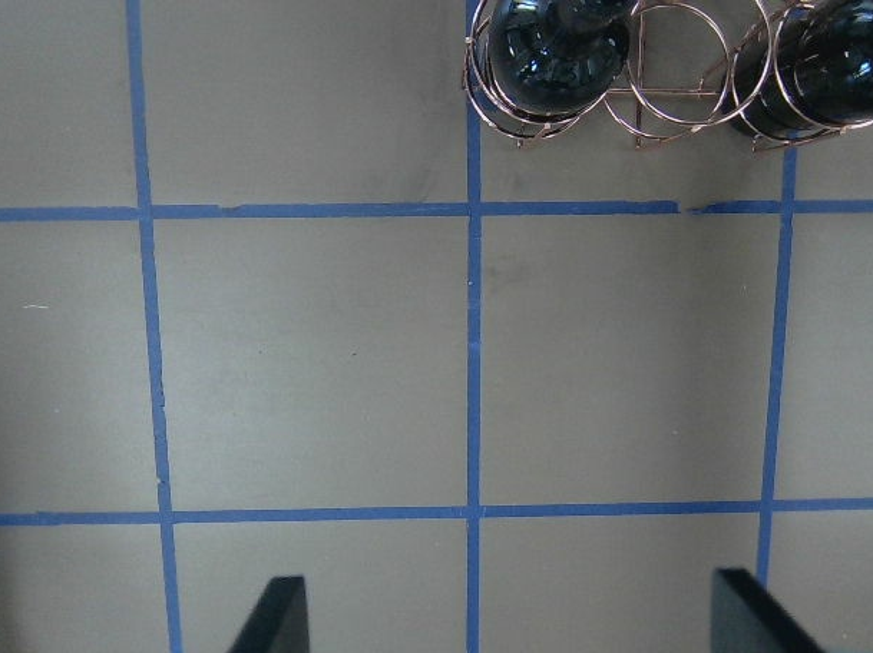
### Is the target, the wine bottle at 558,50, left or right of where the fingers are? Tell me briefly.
The wine bottle at 558,50 lies to the gripper's right.

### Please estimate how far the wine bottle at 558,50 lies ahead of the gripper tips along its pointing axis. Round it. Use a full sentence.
The forward offset of the wine bottle at 558,50 from the gripper's fingertips along the gripper's pointing direction is 0.16 m.

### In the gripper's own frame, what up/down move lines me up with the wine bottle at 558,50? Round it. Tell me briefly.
Go 0.18 m up.

